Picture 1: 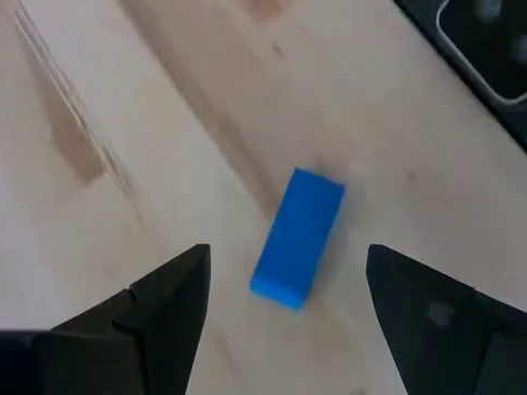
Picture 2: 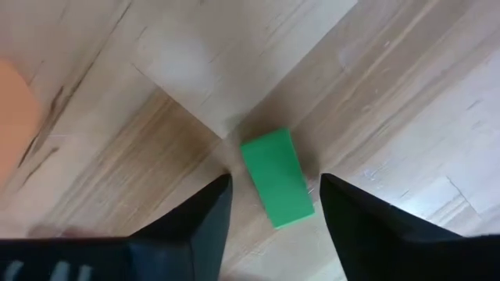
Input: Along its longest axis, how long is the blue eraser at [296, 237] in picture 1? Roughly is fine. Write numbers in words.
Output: Five centimetres.
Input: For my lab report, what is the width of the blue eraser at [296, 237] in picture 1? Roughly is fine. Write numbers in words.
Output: Two centimetres.
